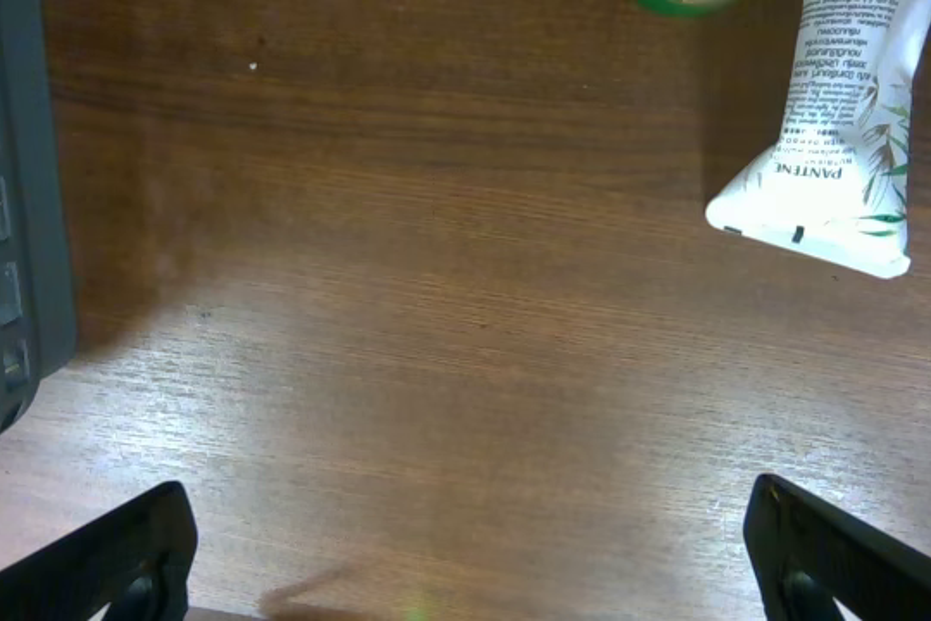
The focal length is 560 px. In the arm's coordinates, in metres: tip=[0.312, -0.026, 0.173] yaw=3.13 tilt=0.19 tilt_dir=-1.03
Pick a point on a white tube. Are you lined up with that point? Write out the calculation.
White tube: at (814, 199)
Spot straight below the gripper: (510, 271)
Offset right in the image ≈ 0.112 m
Offset up in the image ≈ 0.042 m
Image right, in the arm's axes = (cos(yaw), sin(yaw)) = (cos(3.13), sin(3.13)) = (-1.000, 0.012)
Image up, in the arm's axes = (-sin(yaw), cos(yaw)) = (-0.012, -1.000)
Move = offset right × image right + offset up × image up = 0.112 × (-1.000, 0.012) + 0.042 × (-0.012, -1.000) = (-0.113, -0.041) m
New position = tip + move = (0.312, -0.026) + (-0.113, -0.041) = (0.199, -0.067) m
Length of the move = √((-0.113)² + (-0.041)²) = 0.120 m
Lined up (within 0.02 m)? 0.120 ≥ 0.02, so no
